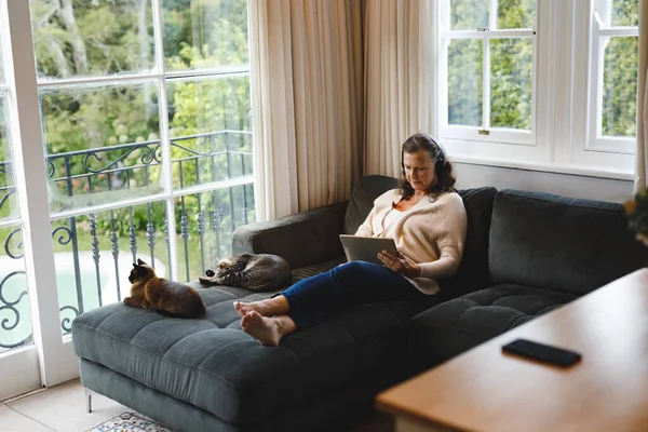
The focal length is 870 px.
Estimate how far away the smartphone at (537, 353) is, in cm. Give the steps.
Edge pixels: (506, 344), (578, 362)
Real size across the line of sight ~ 17.5 cm
Apparent size = sqrt((578 - 506)**2 + (362 - 344)**2) = 74 px
Distance from the camera = focal length * real size / apparent size = 870 * 17.5 / 74 = 205.7 cm
